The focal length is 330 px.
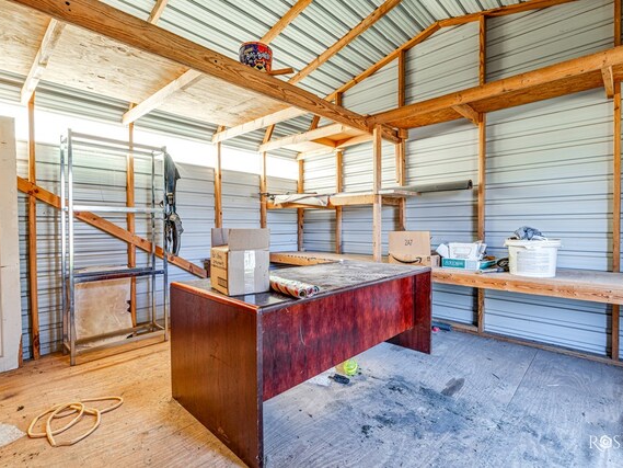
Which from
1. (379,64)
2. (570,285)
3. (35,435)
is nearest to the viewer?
(35,435)

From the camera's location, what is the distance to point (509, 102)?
320cm

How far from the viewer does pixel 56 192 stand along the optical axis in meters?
3.02

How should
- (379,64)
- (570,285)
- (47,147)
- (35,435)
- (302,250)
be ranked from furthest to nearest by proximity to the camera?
(302,250) → (379,64) → (47,147) → (570,285) → (35,435)

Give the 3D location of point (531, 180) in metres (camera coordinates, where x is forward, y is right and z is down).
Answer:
(3.26, 2.09, -0.51)

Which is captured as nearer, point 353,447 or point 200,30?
point 353,447

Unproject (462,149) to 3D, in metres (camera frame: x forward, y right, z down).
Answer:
(3.65, 1.62, -0.91)

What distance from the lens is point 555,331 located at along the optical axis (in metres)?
3.18

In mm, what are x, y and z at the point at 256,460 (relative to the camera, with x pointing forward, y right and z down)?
(1523, -255, 1048)

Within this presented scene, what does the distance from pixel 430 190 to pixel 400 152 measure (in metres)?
0.86

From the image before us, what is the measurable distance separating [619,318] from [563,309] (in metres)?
0.37

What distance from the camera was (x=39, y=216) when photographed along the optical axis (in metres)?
2.91

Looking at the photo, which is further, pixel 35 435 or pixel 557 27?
pixel 557 27

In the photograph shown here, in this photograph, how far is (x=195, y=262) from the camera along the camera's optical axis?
3.99 meters

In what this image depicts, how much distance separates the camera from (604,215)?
2930 millimetres

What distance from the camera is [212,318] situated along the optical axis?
1.72 meters

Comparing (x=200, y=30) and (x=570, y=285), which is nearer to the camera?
(x=570, y=285)

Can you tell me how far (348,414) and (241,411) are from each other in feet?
2.50

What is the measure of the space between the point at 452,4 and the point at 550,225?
2.32 meters

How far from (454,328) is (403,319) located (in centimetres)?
141

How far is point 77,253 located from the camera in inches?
124

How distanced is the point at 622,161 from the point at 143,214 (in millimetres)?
4477

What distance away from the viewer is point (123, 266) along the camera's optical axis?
3.38 meters
